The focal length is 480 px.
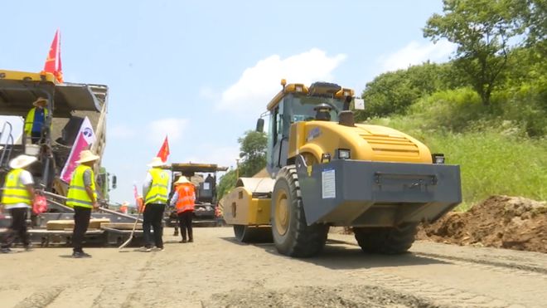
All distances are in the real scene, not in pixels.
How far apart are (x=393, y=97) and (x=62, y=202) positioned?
101 ft

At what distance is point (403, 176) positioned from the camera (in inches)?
230

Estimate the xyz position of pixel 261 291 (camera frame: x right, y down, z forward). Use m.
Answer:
(-0.10, 1.19, 4.18)

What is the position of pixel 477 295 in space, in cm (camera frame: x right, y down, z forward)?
(171, 118, 404)

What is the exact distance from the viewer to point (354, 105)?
8094 millimetres

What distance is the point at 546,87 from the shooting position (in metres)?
19.8

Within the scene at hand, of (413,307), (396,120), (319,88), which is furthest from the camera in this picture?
(396,120)

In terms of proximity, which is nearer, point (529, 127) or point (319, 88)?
point (319, 88)

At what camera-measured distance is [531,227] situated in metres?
8.27

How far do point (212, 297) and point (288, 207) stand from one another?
296cm

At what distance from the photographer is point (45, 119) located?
10086 mm

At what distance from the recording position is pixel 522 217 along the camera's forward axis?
8.80 metres

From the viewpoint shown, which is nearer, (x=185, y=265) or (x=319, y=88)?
(x=185, y=265)

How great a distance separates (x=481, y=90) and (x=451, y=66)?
2.55 m

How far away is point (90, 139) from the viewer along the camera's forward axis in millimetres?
10633

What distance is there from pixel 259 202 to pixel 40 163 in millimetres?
4864

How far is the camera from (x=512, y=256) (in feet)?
22.7

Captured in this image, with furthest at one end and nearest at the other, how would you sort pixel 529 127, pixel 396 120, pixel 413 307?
pixel 396 120, pixel 529 127, pixel 413 307

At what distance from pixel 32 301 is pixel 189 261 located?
110 inches

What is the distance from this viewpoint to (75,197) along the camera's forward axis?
23.4 feet

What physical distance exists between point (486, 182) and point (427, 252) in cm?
553

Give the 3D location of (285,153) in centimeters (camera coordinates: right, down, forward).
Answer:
(21, -1, 838)

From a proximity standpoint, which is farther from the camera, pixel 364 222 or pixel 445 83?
pixel 445 83
